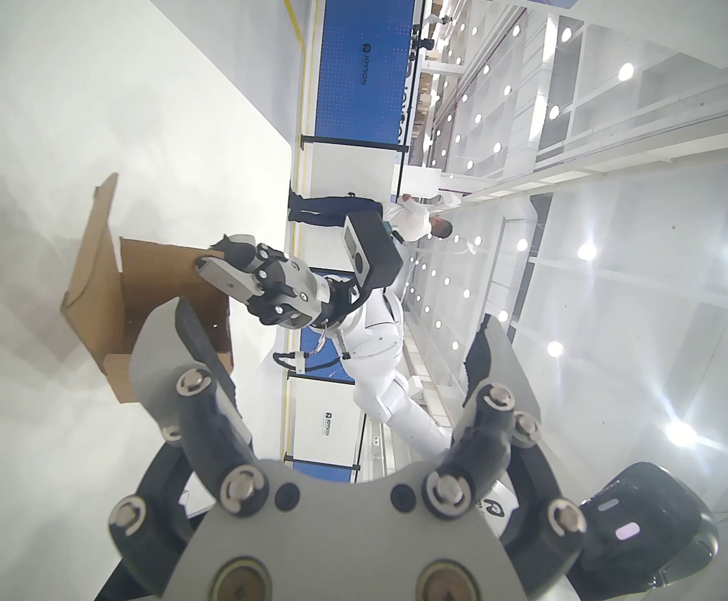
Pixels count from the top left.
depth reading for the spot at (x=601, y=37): 271 cm.
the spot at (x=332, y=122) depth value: 290 cm.
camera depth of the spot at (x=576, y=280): 367 cm.
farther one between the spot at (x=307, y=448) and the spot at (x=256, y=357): The spot at (x=307, y=448).
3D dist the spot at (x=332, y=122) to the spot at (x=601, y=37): 333 cm.
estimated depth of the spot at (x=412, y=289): 685 cm.
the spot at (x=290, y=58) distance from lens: 228 cm.
